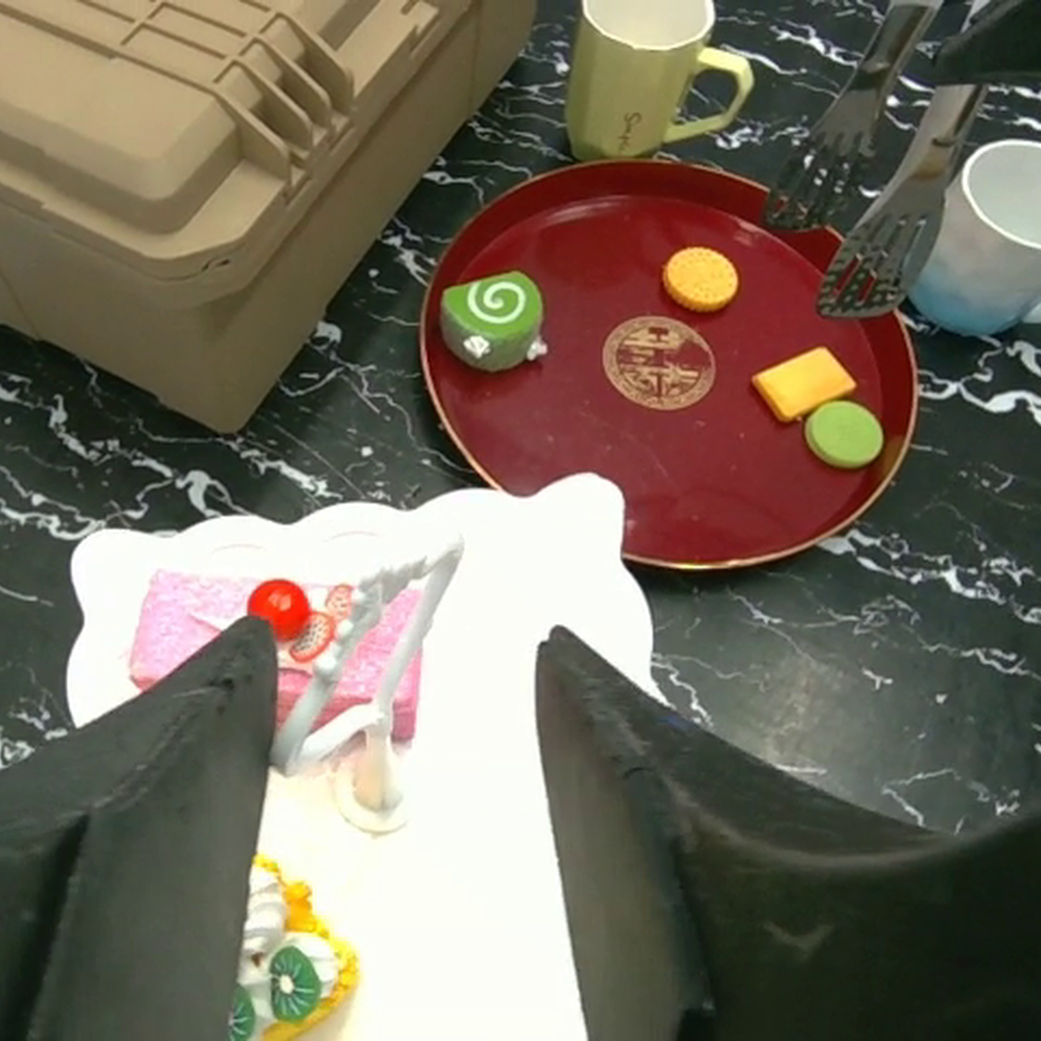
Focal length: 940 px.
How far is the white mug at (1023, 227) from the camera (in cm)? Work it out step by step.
Real span ≈ 11.4 cm
Endpoints: (1012, 139), (1036, 322)
Span in the image = √((1036 − 1012)² + (322 − 139)²) = 185 px
Distance = focal length × real span / span in the image = 940 × 11.4 / 185 = 57.9 cm
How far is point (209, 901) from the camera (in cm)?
10.4
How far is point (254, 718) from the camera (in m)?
0.132
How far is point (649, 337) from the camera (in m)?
0.598
